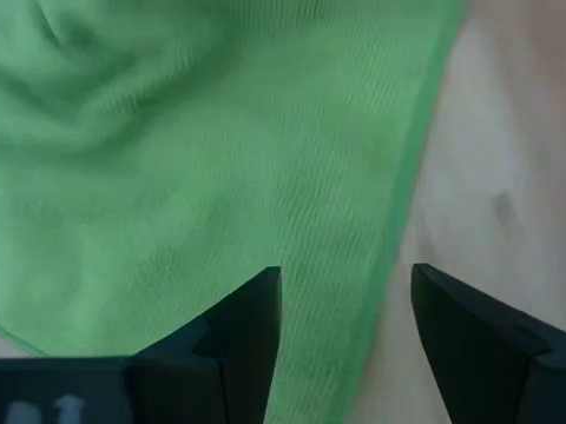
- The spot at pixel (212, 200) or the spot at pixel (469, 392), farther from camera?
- the spot at pixel (212, 200)
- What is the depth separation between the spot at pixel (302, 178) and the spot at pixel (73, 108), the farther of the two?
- 1.2 inches
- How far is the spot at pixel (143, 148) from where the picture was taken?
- 6.3 inches
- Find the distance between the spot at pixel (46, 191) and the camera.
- 6.5 inches
